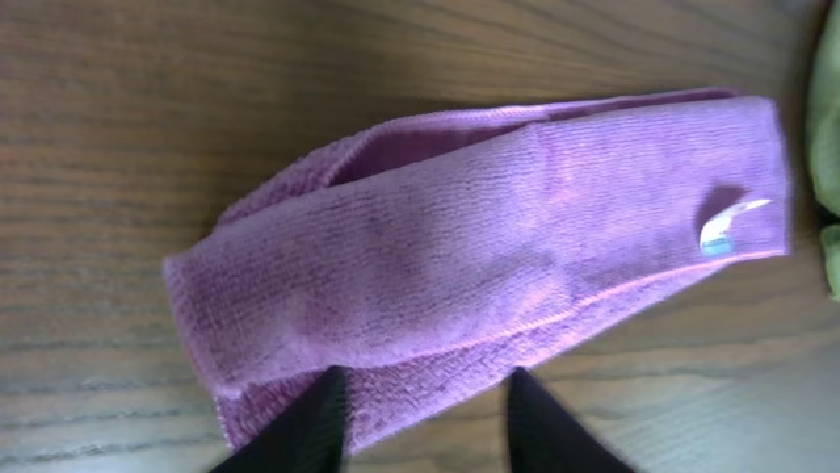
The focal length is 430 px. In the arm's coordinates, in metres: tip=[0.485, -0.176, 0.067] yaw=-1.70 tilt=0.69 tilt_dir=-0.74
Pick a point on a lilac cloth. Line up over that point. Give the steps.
Lilac cloth: pixel (470, 234)
Spot straight below the gripper: (366, 358)
Error right in the picture ≈ 0.035 m
Error up in the picture ≈ 0.040 m
Picture right, in the arm's axes = (cos(yaw), sin(yaw)) = (cos(-1.70), sin(-1.70)) = (-0.129, -0.992)
Picture up, in the arm's axes = (-sin(yaw), cos(yaw)) = (0.992, -0.129)
Move = error right × picture right + error up × picture up = 0.035 × (-0.129, -0.992) + 0.040 × (0.992, -0.129) = (0.035, -0.040) m
Target = tip + move = (0.485, -0.176) + (0.035, -0.040) = (0.520, -0.216) m
Distance to move = √(0.035² + (-0.040)²) = 0.053 m
Lined up to begin with (within 0.02 m)? 0.053 ≥ 0.02, so no
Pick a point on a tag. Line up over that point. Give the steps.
Tag: pixel (715, 245)
Spot straight below the gripper: (366, 358)
Error right in the picture ≈ 0.192 m
Error up in the picture ≈ 0.043 m
Picture right, in the arm's axes = (cos(yaw), sin(yaw)) = (cos(-1.70), sin(-1.70)) = (-0.129, -0.992)
Picture up, in the arm's axes = (-sin(yaw), cos(yaw)) = (0.992, -0.129)
Move = error right × picture right + error up × picture up = 0.192 × (-0.129, -0.992) + 0.043 × (0.992, -0.129) = (0.018, -0.196) m
Target = tip + move = (0.485, -0.176) + (0.018, -0.196) = (0.503, -0.372) m
Distance to move = √(0.018² + (-0.196)²) = 0.197 m
Lined up to begin with (within 0.02 m)? 0.197 ≥ 0.02, so no
